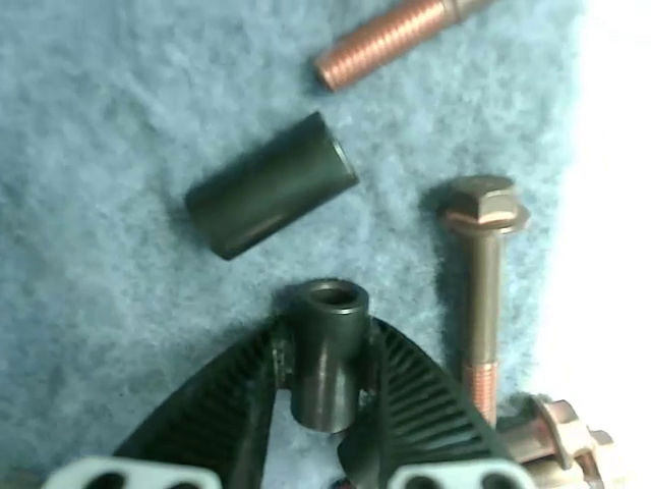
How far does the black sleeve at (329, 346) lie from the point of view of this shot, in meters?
0.104 m.

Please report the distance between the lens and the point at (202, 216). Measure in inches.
3.7 in, roughly.

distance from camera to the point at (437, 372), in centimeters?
That's 10.1 cm.

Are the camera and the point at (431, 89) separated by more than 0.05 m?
Yes

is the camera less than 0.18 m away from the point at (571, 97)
Yes

